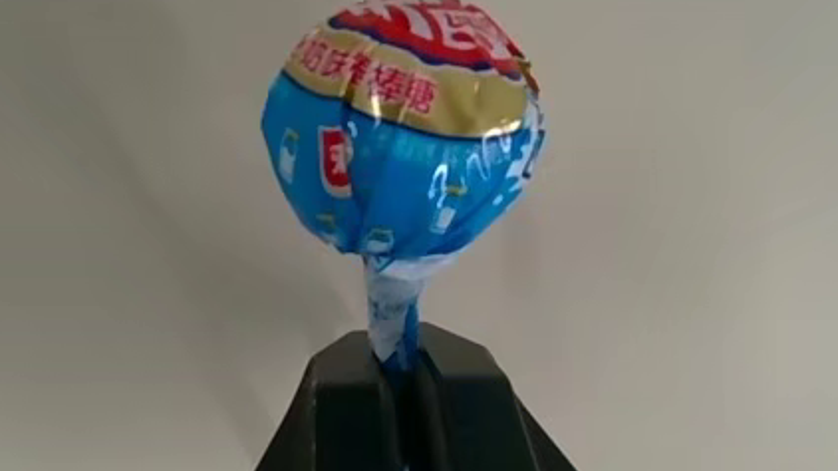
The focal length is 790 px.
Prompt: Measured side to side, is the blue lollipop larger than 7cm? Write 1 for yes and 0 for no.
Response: 0

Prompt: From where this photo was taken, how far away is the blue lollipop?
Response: approx. 7.2cm

